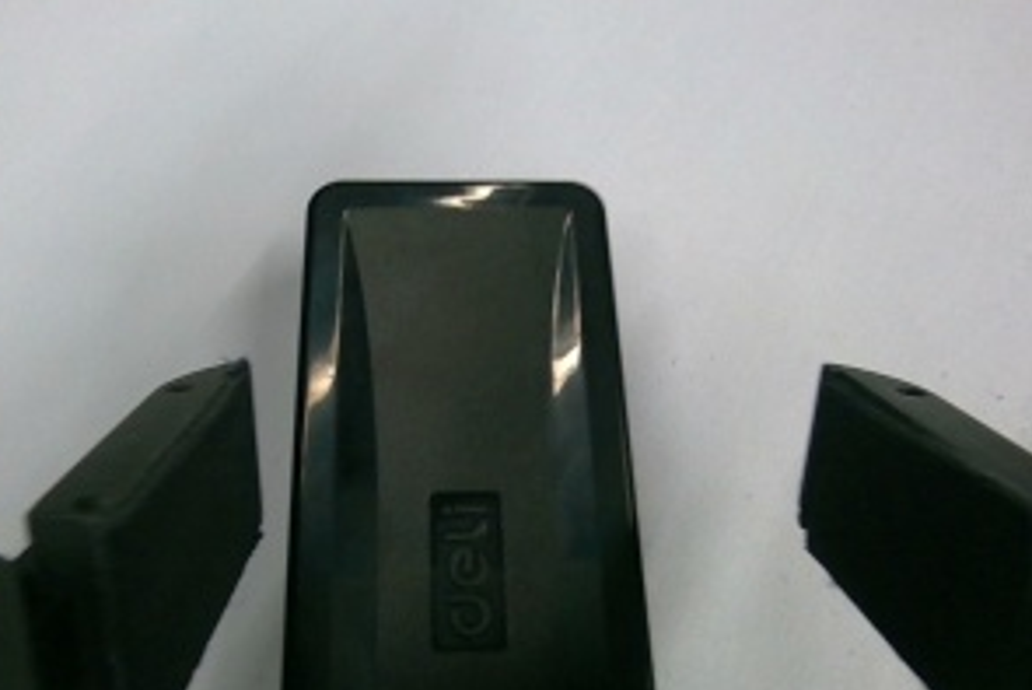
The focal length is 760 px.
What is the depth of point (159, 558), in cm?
7.0
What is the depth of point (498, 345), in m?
0.117
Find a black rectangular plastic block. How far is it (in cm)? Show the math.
Pixel: (467, 639)
Edges: (295, 481), (631, 481)
Apparent size = 631 - 295 = 336 px
True size ≈ 4.8 cm
Depth = focal length · true size / apparent size = 760 · 4.8 / 336 = 10.9 cm
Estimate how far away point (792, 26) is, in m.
0.181
